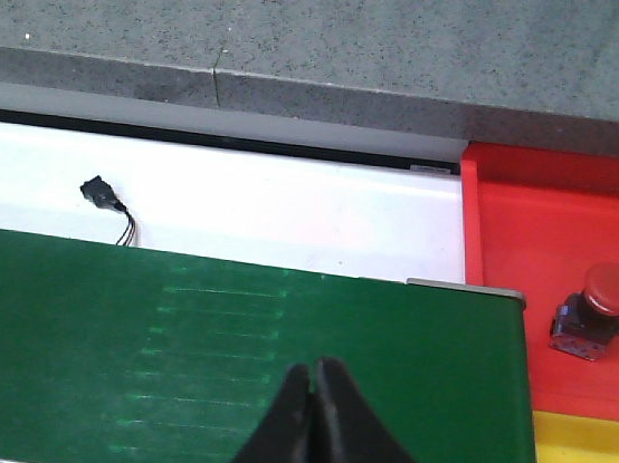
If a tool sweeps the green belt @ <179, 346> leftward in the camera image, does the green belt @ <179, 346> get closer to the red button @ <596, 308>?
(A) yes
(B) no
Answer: (B) no
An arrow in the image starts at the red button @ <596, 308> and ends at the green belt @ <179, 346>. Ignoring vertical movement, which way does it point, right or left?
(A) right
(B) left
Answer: (B) left
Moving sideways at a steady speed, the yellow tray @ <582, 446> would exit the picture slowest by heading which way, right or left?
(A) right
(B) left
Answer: (B) left
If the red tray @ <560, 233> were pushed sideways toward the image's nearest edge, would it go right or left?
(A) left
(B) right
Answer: (B) right
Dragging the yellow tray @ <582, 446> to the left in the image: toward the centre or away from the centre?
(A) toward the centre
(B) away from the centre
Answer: (A) toward the centre
